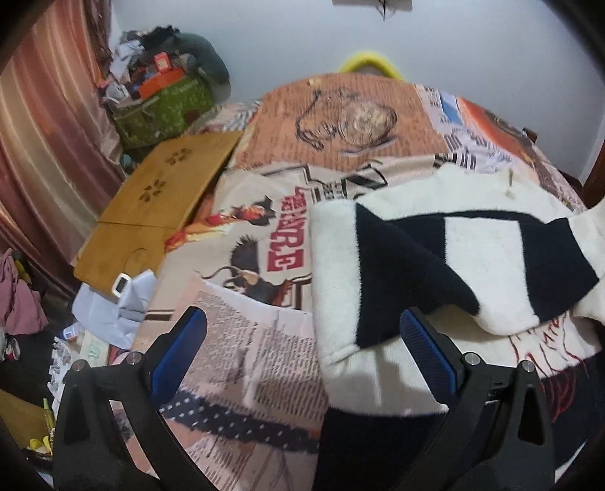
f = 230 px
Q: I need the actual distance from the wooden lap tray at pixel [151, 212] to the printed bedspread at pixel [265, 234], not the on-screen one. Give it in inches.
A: roughly 12.7 in
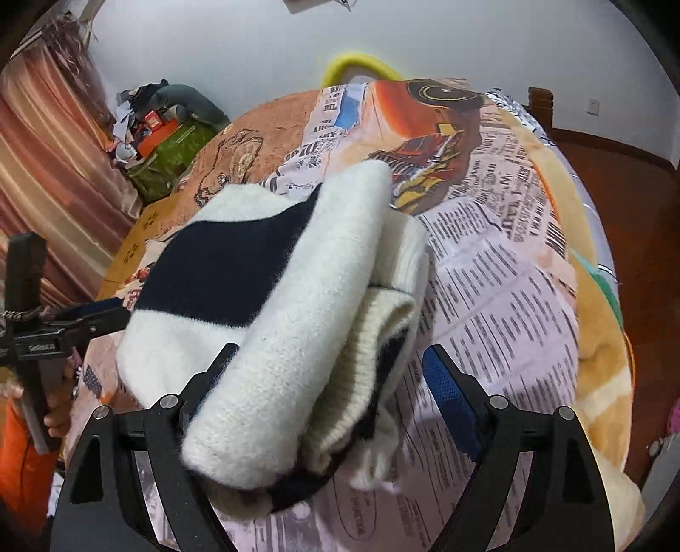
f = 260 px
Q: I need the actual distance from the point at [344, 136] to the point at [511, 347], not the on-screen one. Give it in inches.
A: roughly 14.4 in
